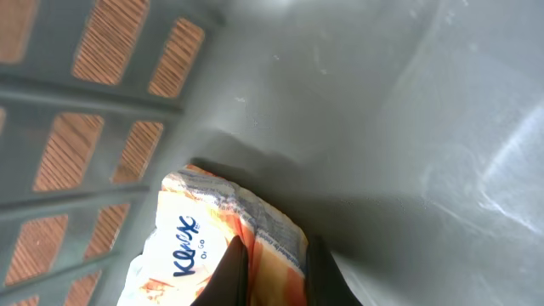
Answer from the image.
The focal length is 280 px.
Query: Depth-wise, which is further back, point (x=438, y=38) or point (x=285, y=176)?
Result: point (x=285, y=176)
Query: What's the camera depth reading for point (x=382, y=135)? In centimetres, please.
Result: about 9.5 cm
Query: Give an estimate of the distance between point (x=487, y=59) and point (x=107, y=158). In centimetres, please.
Result: about 12.8 cm
Query: distance camera point (x=361, y=154)
In centimetres, please.
Result: about 9.8 cm
